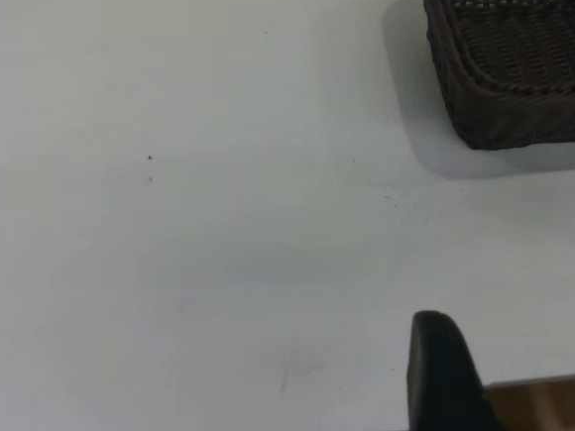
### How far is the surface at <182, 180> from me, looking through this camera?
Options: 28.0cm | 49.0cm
49.0cm

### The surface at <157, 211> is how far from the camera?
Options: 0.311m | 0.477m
0.477m

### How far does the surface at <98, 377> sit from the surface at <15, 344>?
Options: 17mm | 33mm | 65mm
65mm

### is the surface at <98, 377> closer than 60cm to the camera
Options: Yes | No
Yes

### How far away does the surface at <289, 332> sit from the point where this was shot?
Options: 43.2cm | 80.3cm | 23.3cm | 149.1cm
43.2cm

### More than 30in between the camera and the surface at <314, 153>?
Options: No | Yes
No

